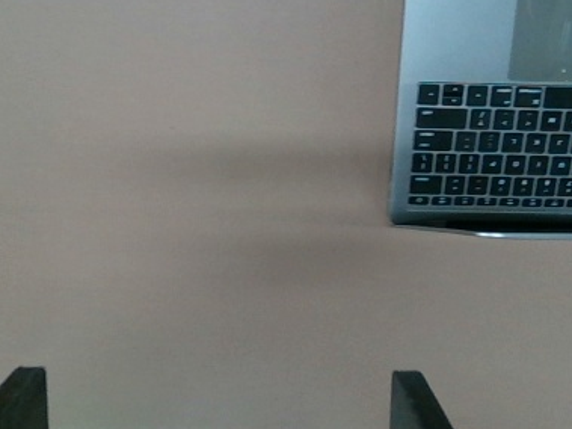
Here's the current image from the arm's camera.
<question>Say whether the arm needs to shift left or right to align with the laptop.</question>
<answer>Right.</answer>
<question>What's the image-vertical offset of the laptop from the gripper's line in the wrist camera? A rough figure will do.</question>
<answer>Up 4 inches.</answer>
<question>How deep is the laptop relative to the fingertips, in the gripper's pointing direction? A rough figure will do.</question>
<answer>12 inches.</answer>
